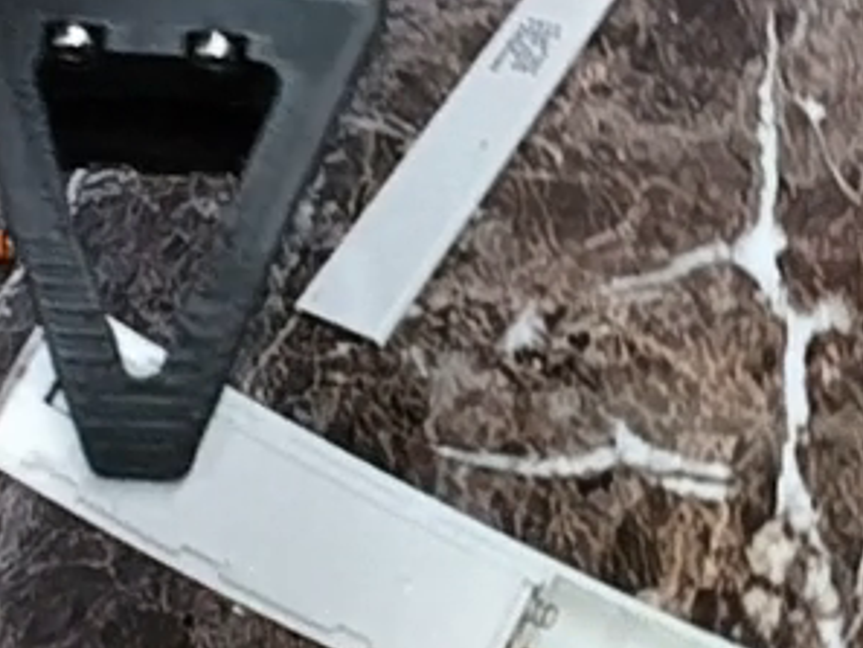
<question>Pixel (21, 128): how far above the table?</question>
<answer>13.2 centimetres</answer>
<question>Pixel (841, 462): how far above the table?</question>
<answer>0.0 centimetres</answer>
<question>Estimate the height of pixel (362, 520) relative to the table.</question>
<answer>7.4 centimetres</answer>
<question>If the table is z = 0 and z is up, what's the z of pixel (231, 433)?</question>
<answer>8.8 centimetres</answer>
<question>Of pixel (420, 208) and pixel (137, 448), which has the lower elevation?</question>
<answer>Pixel (420, 208)</answer>
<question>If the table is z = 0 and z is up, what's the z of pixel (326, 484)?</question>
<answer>7.8 centimetres</answer>
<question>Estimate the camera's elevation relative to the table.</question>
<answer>21.4 centimetres</answer>
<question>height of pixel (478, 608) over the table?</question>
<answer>5.9 centimetres</answer>
